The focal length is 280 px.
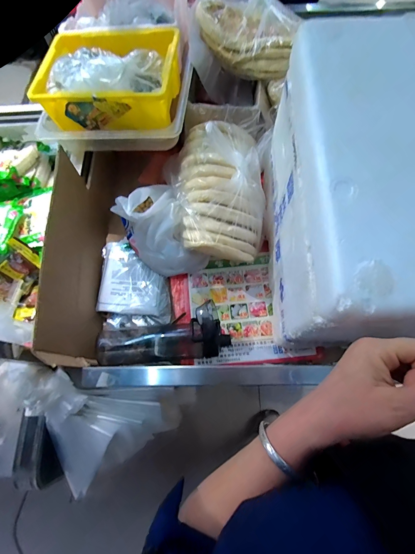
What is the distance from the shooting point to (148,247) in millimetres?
600

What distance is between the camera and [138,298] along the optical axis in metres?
0.625

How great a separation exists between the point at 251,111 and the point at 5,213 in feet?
2.465

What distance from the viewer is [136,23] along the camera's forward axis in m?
0.607

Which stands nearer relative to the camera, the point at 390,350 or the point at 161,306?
the point at 390,350

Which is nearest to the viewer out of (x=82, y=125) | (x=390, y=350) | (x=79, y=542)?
(x=390, y=350)

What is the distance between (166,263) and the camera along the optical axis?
24.35 inches

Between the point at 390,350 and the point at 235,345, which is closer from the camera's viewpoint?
the point at 390,350

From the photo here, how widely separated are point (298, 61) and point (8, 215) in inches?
33.18

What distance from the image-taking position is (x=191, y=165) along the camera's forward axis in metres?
0.573

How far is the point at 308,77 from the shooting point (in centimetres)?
37.5

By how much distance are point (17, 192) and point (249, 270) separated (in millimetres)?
790

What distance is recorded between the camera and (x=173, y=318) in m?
0.621

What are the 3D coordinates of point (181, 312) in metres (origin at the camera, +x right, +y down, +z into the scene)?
(-0.058, 0.079, 0.625)

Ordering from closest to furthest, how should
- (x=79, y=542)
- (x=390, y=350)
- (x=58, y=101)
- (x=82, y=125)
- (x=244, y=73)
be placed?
(x=390, y=350) → (x=58, y=101) → (x=82, y=125) → (x=244, y=73) → (x=79, y=542)

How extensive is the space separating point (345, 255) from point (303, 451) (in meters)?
0.189

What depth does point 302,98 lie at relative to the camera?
38.6 centimetres

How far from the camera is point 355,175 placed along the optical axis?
1.047ft

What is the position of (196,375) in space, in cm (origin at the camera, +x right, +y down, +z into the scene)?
(-1.9, 16.5, 46.7)

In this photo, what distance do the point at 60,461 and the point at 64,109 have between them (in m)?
0.674

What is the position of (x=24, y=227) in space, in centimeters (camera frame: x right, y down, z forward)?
(-54.2, -14.6, 82.4)

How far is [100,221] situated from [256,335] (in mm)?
460
